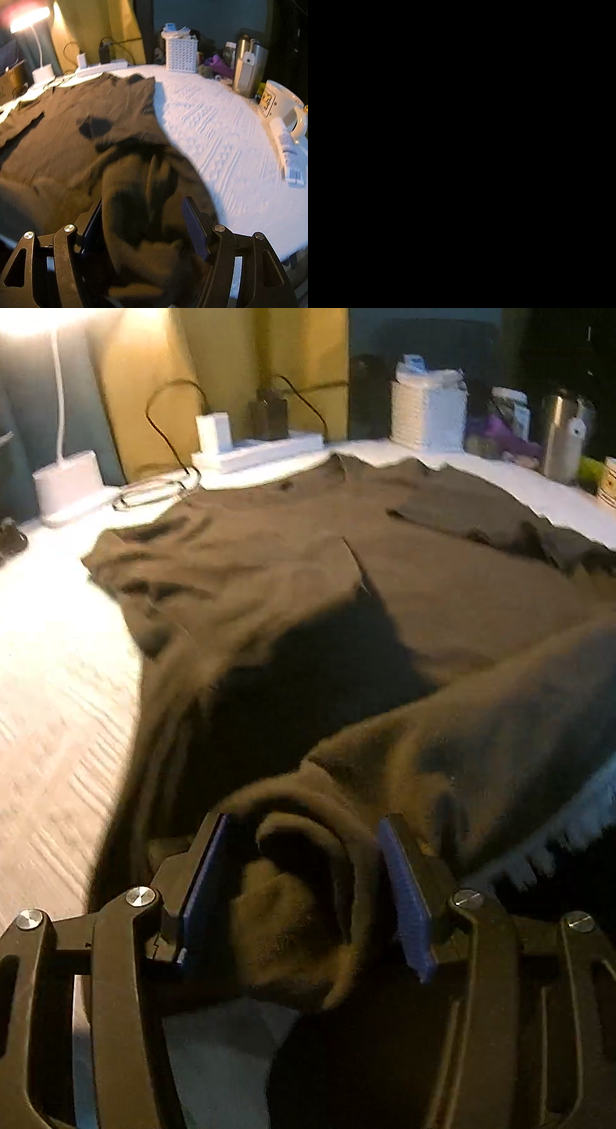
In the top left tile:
The depth at the steel tumbler at (x=248, y=71) is 24 cm.
Looking at the white basket at (x=181, y=55) and the white textured table cover at (x=216, y=146), what sits nearer the lens is the white textured table cover.
Checking the surface at (x=46, y=216) against the surface at (x=191, y=97), the one with less depth is the surface at (x=46, y=216).
The z-distance from the camera to the surface at (x=76, y=193) is 13 cm.
Out of the surface at (x=185, y=67) and the surface at (x=172, y=104), the one further from the camera is the surface at (x=185, y=67).
